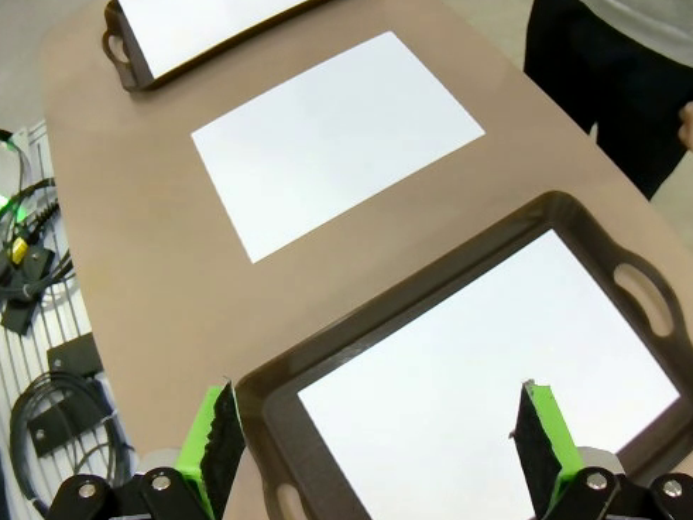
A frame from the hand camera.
extra camera distance the spot at pixel (264, 37) compared to the spot at pixel (167, 516) (cm) = 58.2
extra camera distance the spot at pixel (438, 9) compared to the spot at pixel (613, 437) (cm) = 24.2
the spot at pixel (439, 294) distance from lens (cm) = 47.9
lens-to-spot at pixel (247, 485) distance (cm) = 44.5
